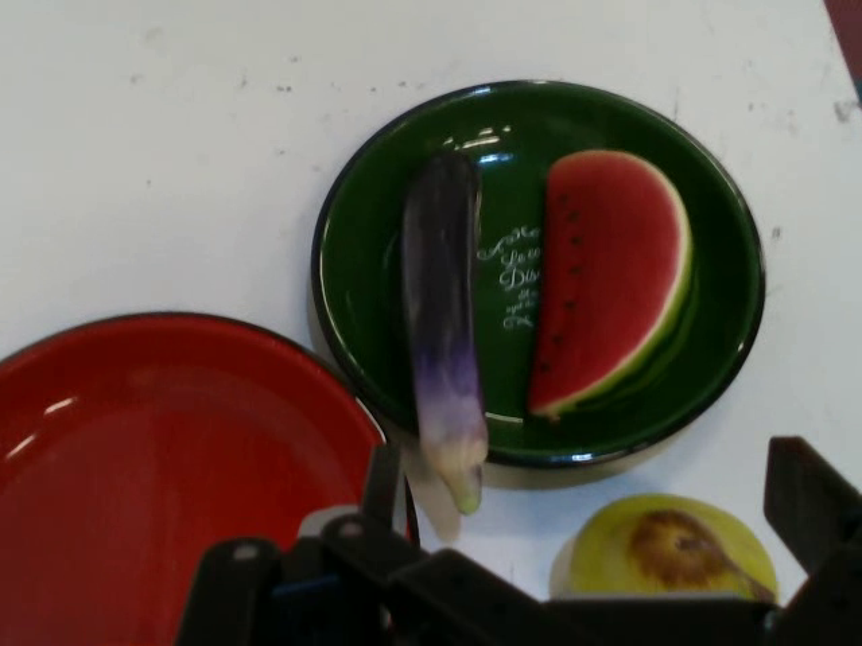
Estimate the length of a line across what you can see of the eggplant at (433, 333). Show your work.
True size ≈ 3.0 cm
Endpoints: (407, 334), (473, 332)
Size in pixels = √((473 - 407)² + (334 - 332)²) = 66 px
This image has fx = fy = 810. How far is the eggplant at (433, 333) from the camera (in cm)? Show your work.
Distance from the camera = focal length · true size / size in pixels = 810 · 3.0 / 66 = 36.8 cm
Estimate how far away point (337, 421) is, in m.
0.371
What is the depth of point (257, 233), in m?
0.454
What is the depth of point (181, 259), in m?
0.447
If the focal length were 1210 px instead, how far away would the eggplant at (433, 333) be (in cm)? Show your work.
Distance from the camera = focal length · true size / size in pixels = 1210 · 3.0 / 66 = 55.0 cm
